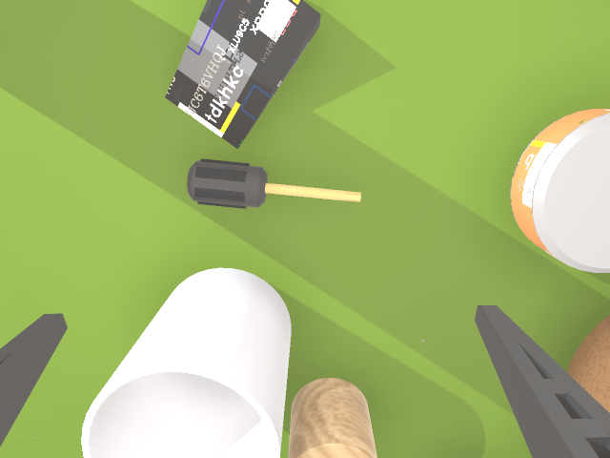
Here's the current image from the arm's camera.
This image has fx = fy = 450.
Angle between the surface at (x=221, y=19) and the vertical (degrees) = 66
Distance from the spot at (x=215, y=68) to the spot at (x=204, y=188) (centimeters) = 6.2
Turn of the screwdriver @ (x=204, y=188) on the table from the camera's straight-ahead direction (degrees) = 88
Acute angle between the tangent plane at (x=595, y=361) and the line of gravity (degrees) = 19
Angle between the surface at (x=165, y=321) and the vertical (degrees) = 0
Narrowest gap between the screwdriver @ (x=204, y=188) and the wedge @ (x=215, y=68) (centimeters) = 1.0
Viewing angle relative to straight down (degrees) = 16
